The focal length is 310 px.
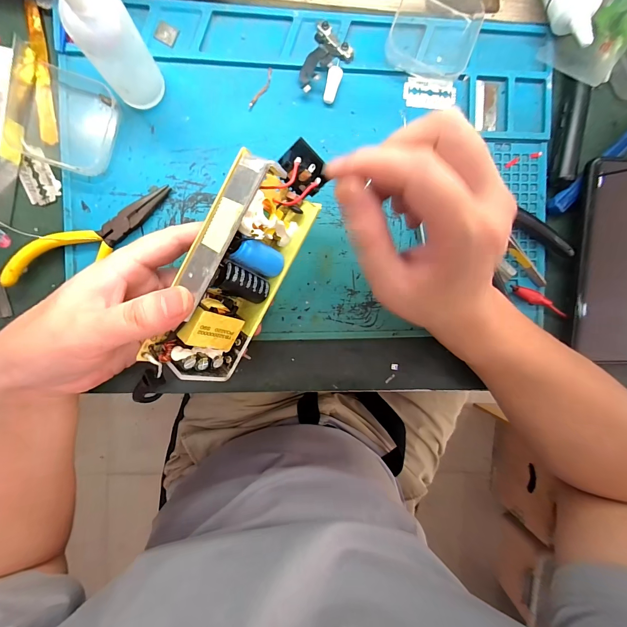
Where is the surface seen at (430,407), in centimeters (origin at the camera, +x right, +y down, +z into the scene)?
(19.1, 15.4, 50.5)

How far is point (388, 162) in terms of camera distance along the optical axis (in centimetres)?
13.8

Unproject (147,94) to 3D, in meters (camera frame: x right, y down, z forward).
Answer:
(-0.116, -0.153, 0.216)

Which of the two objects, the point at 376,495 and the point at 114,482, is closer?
the point at 376,495

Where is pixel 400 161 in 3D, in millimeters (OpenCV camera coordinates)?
(38, -67, 135)

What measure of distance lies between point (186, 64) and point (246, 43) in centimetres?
4.8

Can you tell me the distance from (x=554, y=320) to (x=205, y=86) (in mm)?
337

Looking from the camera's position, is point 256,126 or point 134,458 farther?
point 134,458

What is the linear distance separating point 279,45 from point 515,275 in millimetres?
260

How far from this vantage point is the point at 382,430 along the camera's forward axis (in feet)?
1.56

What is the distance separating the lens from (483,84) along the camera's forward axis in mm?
250

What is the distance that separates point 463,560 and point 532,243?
4.213 ft

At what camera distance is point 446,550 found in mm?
1113

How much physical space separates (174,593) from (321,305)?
22.8 cm

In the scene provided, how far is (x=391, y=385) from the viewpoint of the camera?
0.838ft

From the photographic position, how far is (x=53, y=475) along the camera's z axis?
0.23 meters

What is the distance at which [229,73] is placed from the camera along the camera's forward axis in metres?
0.23

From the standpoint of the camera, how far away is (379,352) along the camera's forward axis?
0.25 m

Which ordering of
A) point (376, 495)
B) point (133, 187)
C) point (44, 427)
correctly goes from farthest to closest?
point (376, 495), point (133, 187), point (44, 427)

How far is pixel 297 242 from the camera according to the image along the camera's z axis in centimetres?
20.2

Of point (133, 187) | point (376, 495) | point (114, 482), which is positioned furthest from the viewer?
point (114, 482)

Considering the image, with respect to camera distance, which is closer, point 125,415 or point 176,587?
point 176,587

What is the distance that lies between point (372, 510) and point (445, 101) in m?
0.39
